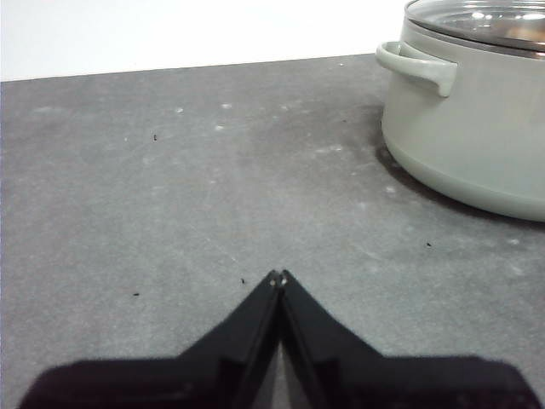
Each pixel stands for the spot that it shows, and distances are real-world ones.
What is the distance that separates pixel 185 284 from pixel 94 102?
39.3cm

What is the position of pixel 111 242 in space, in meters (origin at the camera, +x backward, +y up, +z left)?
(-0.306, -0.029, 0.131)

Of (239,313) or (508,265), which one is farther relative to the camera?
(508,265)

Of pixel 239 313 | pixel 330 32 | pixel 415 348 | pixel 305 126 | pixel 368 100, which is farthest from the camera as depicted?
pixel 330 32

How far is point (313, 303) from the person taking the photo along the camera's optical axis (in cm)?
10.4

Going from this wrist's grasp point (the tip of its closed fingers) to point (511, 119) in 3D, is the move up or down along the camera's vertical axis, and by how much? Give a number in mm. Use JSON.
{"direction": "up", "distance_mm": 85}

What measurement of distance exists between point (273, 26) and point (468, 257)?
0.554 m

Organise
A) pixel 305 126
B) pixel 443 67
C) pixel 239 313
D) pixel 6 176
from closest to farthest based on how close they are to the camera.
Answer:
pixel 239 313 → pixel 443 67 → pixel 6 176 → pixel 305 126

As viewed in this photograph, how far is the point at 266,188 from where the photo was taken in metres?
0.366

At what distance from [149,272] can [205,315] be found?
6.0 cm

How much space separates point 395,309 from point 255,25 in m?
0.585

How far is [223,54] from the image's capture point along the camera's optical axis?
695 mm

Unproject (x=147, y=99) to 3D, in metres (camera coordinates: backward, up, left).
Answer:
(-0.559, 0.153, 0.189)

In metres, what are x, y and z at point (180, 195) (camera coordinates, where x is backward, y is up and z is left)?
(-0.358, 0.009, 0.091)

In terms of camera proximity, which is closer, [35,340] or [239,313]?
[239,313]

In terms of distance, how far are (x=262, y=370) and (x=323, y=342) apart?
2.1 centimetres

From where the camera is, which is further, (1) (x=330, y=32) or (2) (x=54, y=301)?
(1) (x=330, y=32)

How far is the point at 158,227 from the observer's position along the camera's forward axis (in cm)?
32.0

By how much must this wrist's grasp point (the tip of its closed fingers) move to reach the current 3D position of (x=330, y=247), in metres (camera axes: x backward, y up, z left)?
(-0.167, -0.006, -0.040)

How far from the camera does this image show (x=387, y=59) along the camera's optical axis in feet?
0.953

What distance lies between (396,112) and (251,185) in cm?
14.8

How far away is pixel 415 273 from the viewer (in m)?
0.276

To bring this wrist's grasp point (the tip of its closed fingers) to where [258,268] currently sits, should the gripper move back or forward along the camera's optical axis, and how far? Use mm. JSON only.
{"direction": "forward", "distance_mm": 149}

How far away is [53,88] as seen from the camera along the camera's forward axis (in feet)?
1.974

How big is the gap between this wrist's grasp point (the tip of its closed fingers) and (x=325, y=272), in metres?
0.151

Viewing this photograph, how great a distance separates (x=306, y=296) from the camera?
0.106m

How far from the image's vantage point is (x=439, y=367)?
0.181 ft
